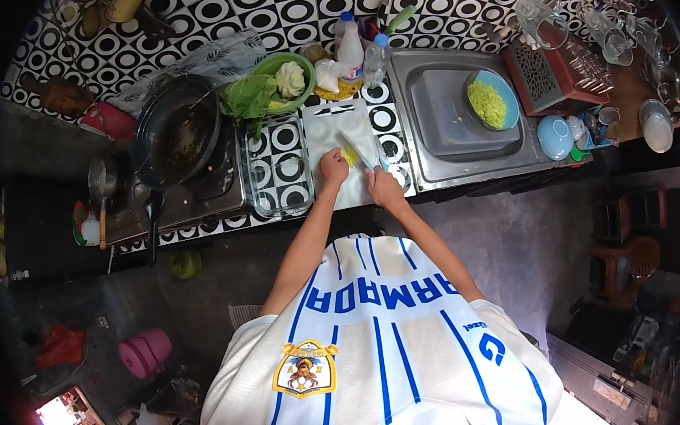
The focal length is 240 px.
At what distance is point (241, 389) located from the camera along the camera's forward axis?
0.176 meters

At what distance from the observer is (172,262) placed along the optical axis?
4.187ft

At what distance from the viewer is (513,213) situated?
4.989ft

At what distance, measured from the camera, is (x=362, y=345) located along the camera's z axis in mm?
234

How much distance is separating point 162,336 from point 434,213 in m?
2.364

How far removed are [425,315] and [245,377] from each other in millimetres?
224

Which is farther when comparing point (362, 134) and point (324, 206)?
point (362, 134)

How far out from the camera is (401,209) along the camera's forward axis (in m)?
0.541

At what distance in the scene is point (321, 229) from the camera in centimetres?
50.7

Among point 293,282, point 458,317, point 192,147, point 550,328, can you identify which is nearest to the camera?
point 458,317

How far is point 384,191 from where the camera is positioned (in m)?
0.590

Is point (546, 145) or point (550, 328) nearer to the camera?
point (546, 145)

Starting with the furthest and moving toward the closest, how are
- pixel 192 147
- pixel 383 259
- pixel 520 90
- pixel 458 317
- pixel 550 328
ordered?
pixel 550 328
pixel 520 90
pixel 192 147
pixel 383 259
pixel 458 317

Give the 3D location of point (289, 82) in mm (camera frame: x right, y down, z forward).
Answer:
(-153, -384, 632)

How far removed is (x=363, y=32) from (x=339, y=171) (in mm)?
419

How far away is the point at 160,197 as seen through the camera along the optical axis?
0.472 metres

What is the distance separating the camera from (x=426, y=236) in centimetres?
49.1

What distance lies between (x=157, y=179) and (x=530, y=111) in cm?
127.1

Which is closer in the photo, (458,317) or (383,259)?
(458,317)

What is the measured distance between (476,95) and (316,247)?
65.5 centimetres

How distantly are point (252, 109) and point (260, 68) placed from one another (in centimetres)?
18.7

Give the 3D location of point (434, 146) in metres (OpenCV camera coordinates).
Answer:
(0.303, -0.214, 0.725)

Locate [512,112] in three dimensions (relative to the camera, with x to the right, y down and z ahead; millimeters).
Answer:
(563, -330, 598)
